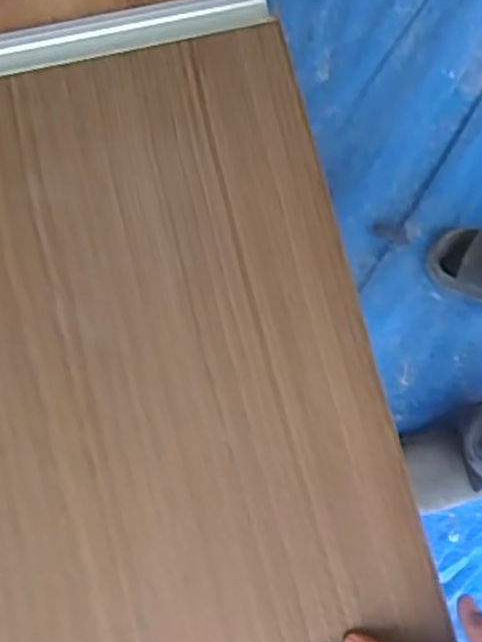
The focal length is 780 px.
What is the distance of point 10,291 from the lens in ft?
1.93

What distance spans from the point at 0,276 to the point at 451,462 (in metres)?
0.74

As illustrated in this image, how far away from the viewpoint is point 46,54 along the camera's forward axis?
2.176 feet

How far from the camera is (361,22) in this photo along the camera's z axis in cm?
136.9

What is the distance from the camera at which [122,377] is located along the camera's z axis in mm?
573

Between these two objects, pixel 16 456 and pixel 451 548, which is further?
pixel 451 548

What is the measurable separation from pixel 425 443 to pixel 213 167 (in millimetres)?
646

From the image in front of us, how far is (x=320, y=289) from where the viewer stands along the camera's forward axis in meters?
0.59

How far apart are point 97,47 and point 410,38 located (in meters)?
0.85

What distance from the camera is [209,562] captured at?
1.754 feet

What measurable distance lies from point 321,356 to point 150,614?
22.0cm

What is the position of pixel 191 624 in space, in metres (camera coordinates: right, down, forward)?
(-0.034, 0.210, 0.522)

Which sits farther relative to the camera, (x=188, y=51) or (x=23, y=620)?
(x=188, y=51)

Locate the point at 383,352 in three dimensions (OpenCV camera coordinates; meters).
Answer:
(0.230, 0.052, 1.238)

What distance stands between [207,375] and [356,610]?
0.656 ft

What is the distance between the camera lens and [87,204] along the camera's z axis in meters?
0.61

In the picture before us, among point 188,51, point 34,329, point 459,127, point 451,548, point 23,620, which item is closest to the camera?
point 23,620

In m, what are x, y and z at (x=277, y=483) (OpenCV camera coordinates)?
(0.026, 0.118, 0.553)

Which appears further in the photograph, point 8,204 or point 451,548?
point 451,548

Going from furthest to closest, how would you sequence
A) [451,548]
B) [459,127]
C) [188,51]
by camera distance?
[459,127] > [451,548] > [188,51]

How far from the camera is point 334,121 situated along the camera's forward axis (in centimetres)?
133.2

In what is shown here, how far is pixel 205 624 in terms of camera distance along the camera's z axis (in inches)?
20.55

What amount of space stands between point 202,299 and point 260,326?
0.05m
